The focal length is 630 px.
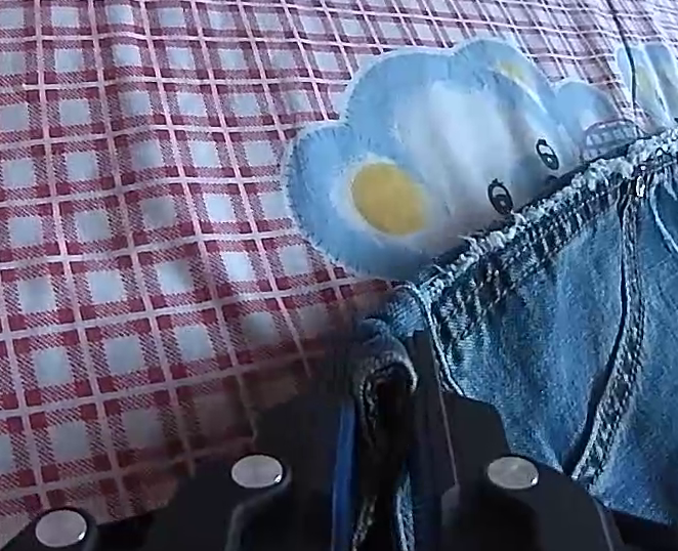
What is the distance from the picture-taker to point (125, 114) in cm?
14.3

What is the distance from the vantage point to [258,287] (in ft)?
0.471

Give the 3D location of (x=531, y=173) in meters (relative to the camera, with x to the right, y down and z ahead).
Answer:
(0.065, -0.034, 0.204)

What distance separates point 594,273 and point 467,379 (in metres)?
0.064

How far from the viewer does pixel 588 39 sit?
263mm

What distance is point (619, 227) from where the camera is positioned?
193mm

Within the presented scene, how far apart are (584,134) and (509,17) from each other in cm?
6.0

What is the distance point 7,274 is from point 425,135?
0.412 ft

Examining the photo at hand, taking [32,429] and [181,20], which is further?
[181,20]

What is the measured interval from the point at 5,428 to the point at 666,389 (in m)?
0.180

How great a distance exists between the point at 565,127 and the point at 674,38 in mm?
173

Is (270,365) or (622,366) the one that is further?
(622,366)

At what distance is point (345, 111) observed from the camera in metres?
0.177

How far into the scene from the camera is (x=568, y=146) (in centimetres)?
22.3

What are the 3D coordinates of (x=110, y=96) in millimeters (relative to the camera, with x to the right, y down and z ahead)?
(-57, -43, 144)

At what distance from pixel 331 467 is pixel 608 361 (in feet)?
0.406

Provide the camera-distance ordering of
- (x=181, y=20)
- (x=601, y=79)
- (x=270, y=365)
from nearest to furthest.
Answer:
(x=270, y=365) → (x=181, y=20) → (x=601, y=79)

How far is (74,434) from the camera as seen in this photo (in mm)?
112

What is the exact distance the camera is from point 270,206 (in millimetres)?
154

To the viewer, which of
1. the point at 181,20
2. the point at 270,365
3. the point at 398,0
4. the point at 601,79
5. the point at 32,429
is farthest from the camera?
the point at 601,79

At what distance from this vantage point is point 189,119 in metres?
0.152

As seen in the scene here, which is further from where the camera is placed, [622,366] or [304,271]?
[622,366]

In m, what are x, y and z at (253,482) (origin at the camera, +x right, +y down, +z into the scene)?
(-0.011, 0.027, 0.078)
